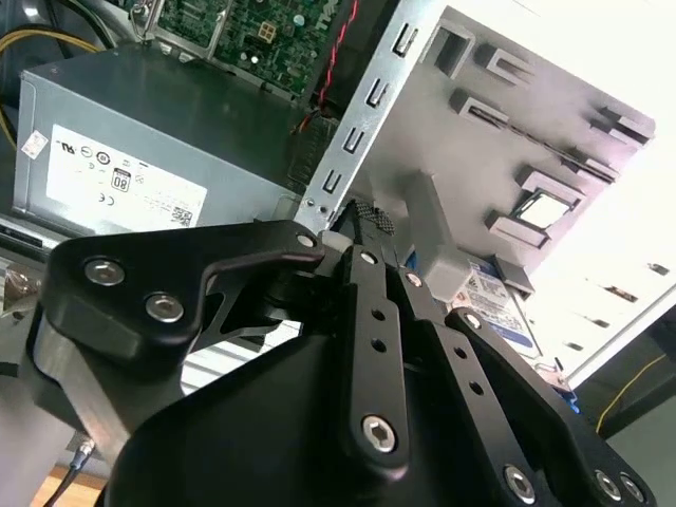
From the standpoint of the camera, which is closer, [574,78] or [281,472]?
[281,472]

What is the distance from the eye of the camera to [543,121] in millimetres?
335

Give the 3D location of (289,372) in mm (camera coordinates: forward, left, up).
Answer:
(80, 9, -23)

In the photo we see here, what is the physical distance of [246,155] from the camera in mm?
221

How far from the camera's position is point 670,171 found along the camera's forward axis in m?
0.361

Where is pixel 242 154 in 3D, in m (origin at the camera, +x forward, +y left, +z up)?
(0.220, 0.049, 0.050)

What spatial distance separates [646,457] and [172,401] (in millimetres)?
2169

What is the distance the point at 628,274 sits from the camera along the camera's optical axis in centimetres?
41.9

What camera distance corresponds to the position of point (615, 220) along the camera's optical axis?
15.26 inches

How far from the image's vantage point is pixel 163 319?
71 mm

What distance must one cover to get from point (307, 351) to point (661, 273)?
18.46 inches

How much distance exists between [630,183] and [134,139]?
396 millimetres

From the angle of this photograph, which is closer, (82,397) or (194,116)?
(82,397)

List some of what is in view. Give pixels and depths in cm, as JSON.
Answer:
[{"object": "disk", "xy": [506, 306], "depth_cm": 34.3}]

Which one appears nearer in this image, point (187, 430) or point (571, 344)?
point (187, 430)

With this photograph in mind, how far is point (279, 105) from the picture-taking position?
313 millimetres

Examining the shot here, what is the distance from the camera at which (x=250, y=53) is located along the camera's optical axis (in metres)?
0.306

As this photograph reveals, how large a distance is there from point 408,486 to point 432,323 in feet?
0.147
